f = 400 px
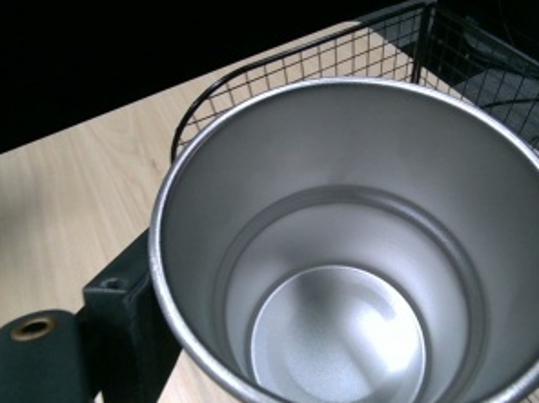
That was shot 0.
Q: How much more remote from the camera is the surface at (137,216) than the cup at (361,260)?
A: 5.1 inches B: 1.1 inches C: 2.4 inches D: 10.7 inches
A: D: 10.7 inches
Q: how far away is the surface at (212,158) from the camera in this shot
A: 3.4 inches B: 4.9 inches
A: A: 3.4 inches
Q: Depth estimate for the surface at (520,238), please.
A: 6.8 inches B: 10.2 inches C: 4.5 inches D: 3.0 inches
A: D: 3.0 inches
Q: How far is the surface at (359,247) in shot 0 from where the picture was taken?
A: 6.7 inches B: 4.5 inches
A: B: 4.5 inches
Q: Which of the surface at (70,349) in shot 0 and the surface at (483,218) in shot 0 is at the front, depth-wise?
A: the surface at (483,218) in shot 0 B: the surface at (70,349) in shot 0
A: B: the surface at (70,349) in shot 0
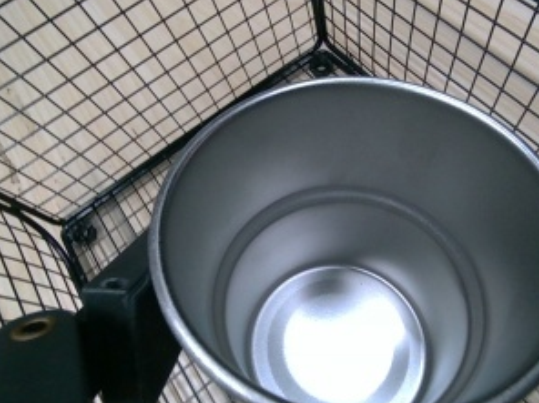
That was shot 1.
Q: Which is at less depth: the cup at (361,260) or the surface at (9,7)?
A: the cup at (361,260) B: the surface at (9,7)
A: A: the cup at (361,260)
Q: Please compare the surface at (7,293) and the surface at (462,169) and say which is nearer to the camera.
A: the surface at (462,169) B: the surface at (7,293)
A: A: the surface at (462,169)
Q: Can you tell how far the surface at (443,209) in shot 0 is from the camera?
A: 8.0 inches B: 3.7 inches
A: B: 3.7 inches
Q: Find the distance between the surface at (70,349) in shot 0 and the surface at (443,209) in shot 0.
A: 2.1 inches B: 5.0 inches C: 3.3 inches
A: C: 3.3 inches
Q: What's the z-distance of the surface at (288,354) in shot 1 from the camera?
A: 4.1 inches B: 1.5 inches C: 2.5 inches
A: A: 4.1 inches
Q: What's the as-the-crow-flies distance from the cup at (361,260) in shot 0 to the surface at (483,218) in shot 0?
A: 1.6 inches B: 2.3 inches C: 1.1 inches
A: A: 1.6 inches
